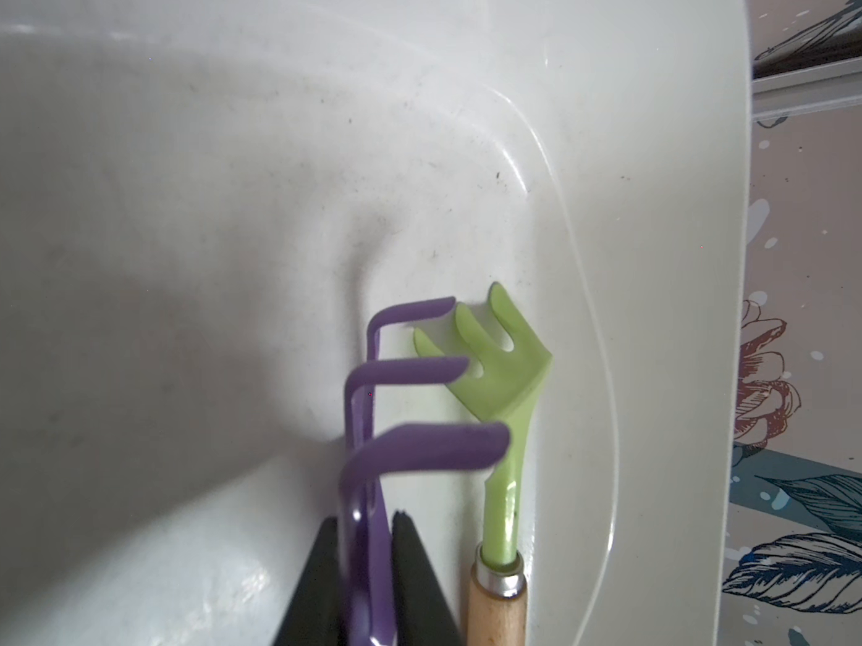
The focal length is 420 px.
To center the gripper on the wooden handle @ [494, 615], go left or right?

Right

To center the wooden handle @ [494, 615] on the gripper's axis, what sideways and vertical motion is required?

49 millimeters to the right, then 89 millimeters down

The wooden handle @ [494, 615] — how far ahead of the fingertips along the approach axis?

30 millimeters

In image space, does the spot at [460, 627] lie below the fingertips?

Yes

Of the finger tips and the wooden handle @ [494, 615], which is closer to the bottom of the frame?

The wooden handle @ [494, 615]

